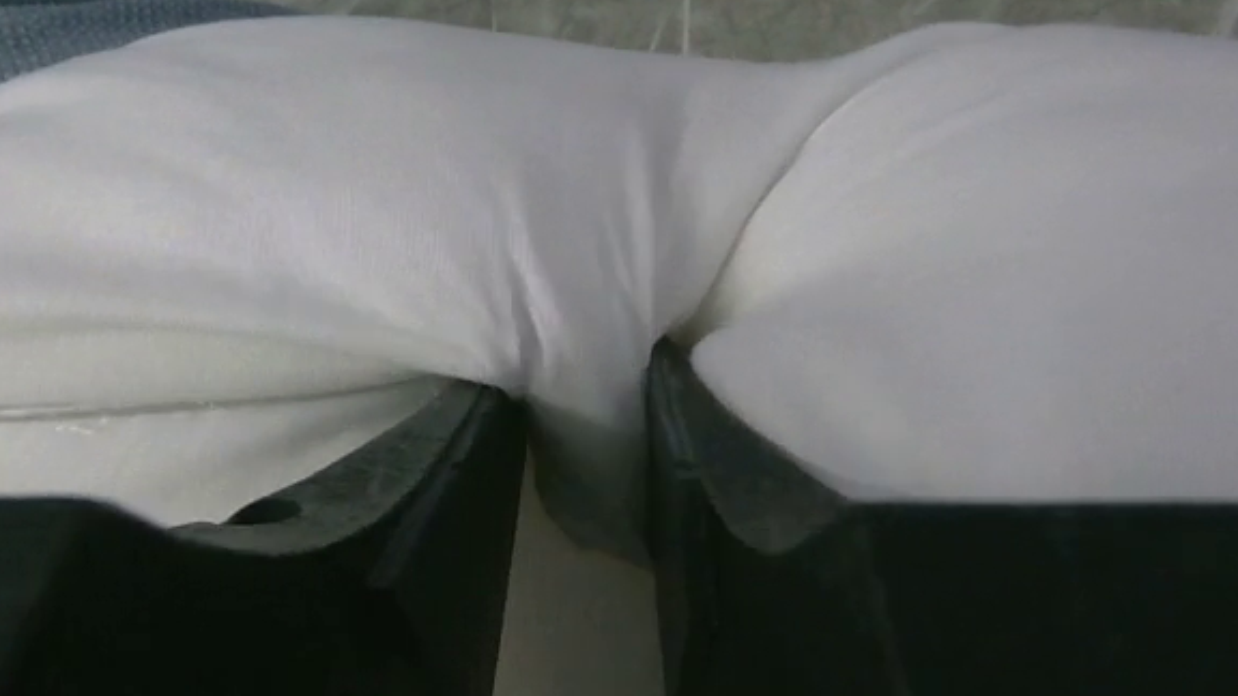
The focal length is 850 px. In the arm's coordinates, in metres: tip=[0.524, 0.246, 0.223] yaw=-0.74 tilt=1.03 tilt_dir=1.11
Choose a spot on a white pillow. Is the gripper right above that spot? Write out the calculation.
White pillow: pixel (1006, 288)
Going straight down, the gripper lands at: (829, 340)
Error right in the picture ≈ 0.068 m
Error up in the picture ≈ 0.012 m
Picture right, in the arm's axes = (cos(yaw), sin(yaw)) = (cos(-0.74), sin(-0.74)) = (0.738, -0.674)
Picture up, in the arm's axes = (-sin(yaw), cos(yaw)) = (0.674, 0.738)
Move = error right × picture right + error up × picture up = 0.068 × (0.738, -0.674) + 0.012 × (0.674, 0.738) = (0.058, -0.037) m
Goal = tip + move = (0.524, 0.246) + (0.058, -0.037) = (0.582, 0.209) m
Distance to move = √(0.058² + (-0.037)²) = 0.069 m
Lined up (within 0.02 m)? 0.069 ≥ 0.02, so no
